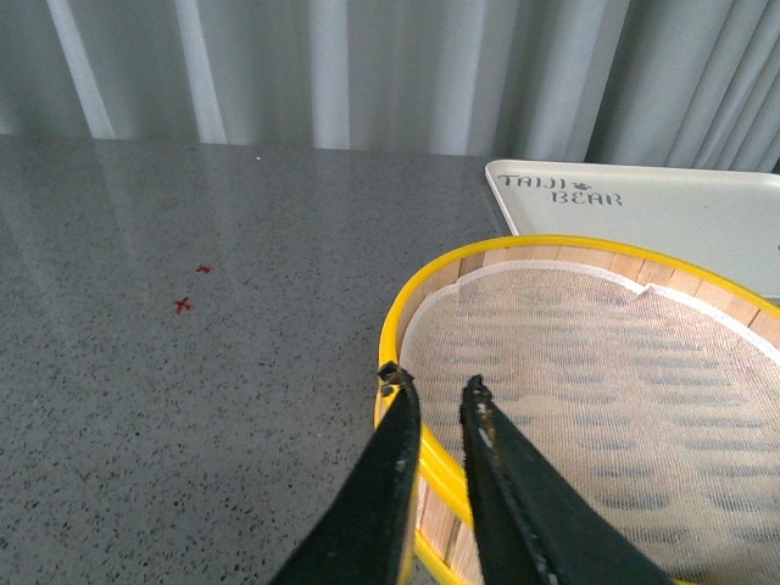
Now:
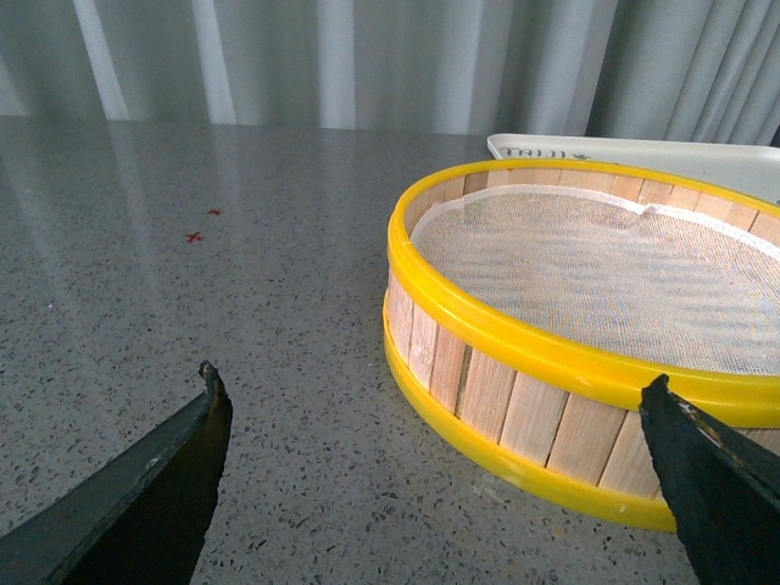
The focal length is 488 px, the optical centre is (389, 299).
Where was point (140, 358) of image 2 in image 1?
[128, 474]
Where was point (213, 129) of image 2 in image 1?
[202, 152]
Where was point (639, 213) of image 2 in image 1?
[638, 293]
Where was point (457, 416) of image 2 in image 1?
[447, 564]
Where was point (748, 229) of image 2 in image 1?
[748, 325]
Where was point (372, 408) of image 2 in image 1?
hidden
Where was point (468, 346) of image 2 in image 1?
[458, 518]
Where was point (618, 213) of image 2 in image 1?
[617, 290]
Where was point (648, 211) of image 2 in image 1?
[648, 291]
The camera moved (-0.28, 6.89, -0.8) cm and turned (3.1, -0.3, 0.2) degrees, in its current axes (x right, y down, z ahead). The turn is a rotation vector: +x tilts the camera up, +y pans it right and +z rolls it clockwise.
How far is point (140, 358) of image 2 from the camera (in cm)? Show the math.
In image 1: (128, 474)
Lens distortion: small
Corrected for the turn = (128, 474) rotated by (-3.1, 0.3, -0.2) degrees = (126, 505)
Parallax in y = 505 - 358 = 147 px
Pixels from centre = 505 - 299 = 206 px
Depth = (focal length × move down - pixels from centre × move ahead) / parallax = (488 × 6.89 - 206 × (-0.8)) / 147 = (3362.32 - (-164.8)) / 147 = 3527.12 / 147 = 24.0 cm
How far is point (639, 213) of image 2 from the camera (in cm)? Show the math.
In image 1: (638, 293)
Lens distortion: small
Corrected for the turn = (638, 293) rotated by (-3.1, 0.3, -0.2) degrees = (641, 319)
Parallax in y = 319 - 213 = 106 px
Pixels from centre = 319 - 299 = 20 px
Depth = (focal length × move down - pixels from centre × move ahead) / parallax = (488 × 6.89 - 20 × (-0.8)) / 106 = (3362.32 - (-16)) / 106 = 3378.32 / 106 = 31.9 cm
